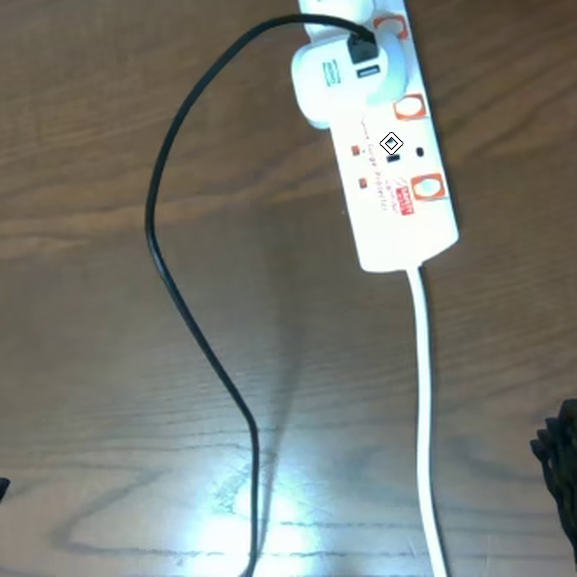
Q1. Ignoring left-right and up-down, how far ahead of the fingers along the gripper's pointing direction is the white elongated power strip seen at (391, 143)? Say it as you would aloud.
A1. Twenty-nine centimetres.

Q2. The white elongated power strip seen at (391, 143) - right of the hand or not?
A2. Yes.

